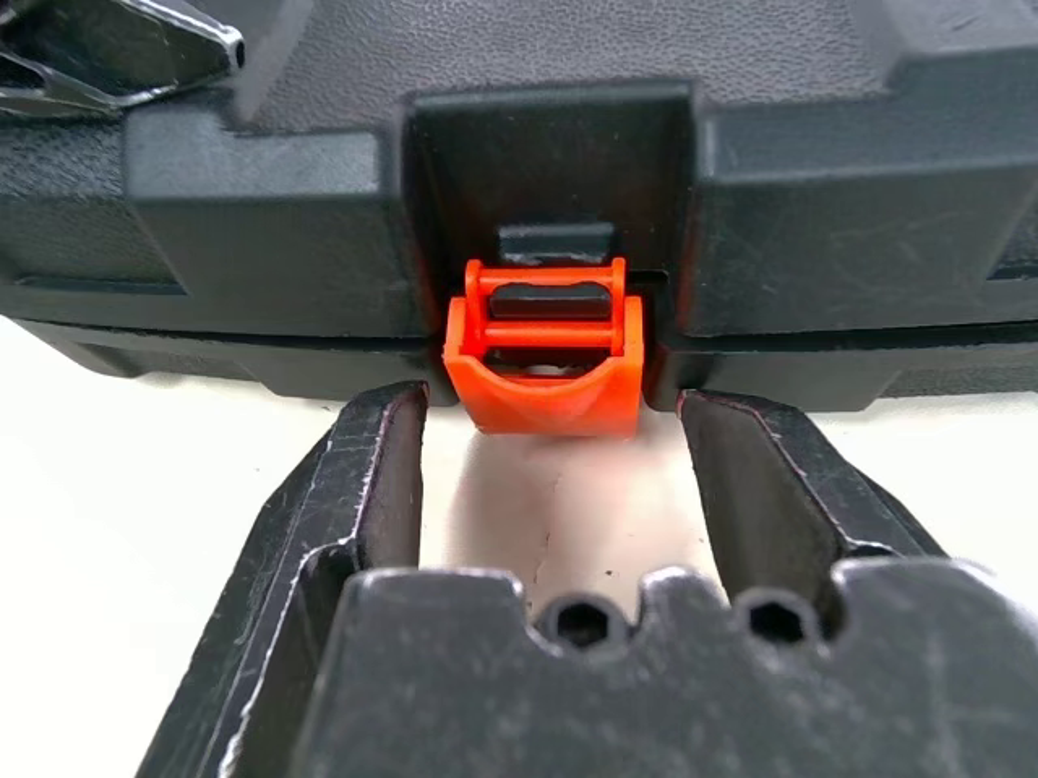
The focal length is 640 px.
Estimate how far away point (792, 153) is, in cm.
6.9
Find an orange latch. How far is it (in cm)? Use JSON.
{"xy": [592, 404], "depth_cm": 9.8}
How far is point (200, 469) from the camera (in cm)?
12.0
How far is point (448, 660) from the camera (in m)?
0.051
